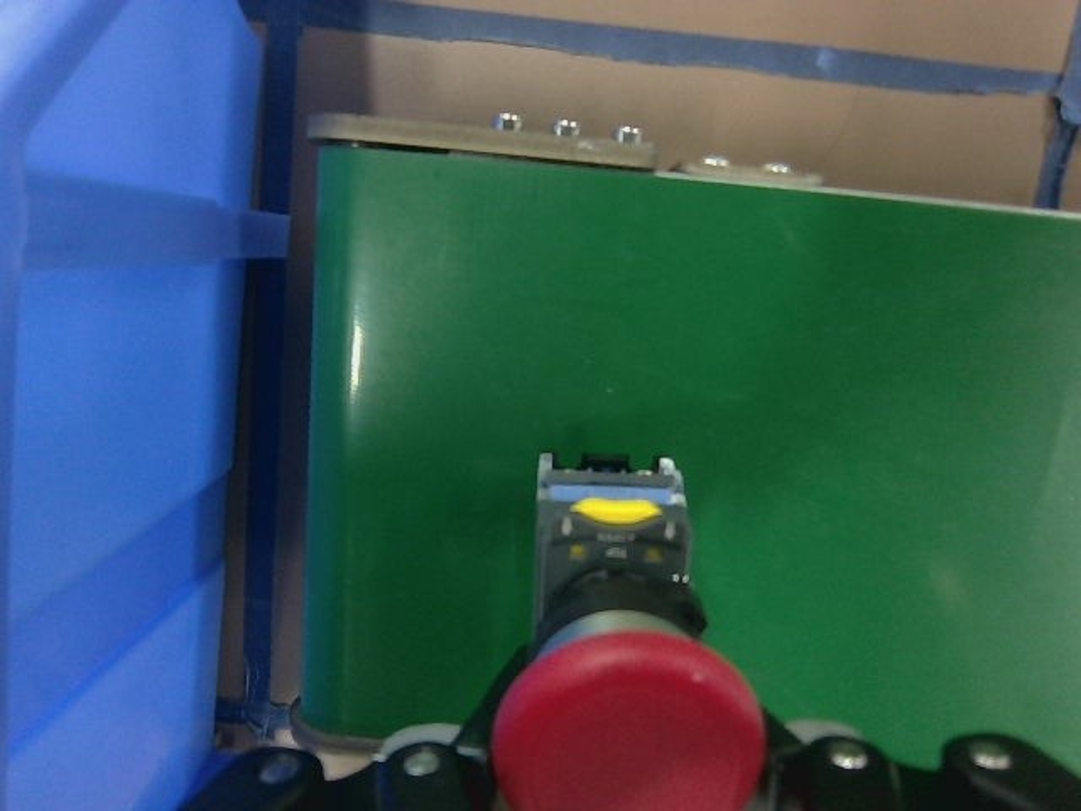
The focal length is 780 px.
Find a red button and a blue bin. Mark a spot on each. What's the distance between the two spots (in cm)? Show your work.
Red button: pixel (635, 718), depth: about 10.8 cm
Blue bin: pixel (129, 100), depth: about 15.3 cm
Gap in the image plane: about 13.9 cm
Depth gap = 15.3 - 10.8 = 4.5 cm
Straight-line distance = sqrt(gap in the image plane^2 + depth gap^2) = sqrt(13.9^2 + 4.5^2) = 14.6 cm
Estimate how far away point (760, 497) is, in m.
0.19
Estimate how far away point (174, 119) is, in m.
0.18
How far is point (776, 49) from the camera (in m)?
0.24
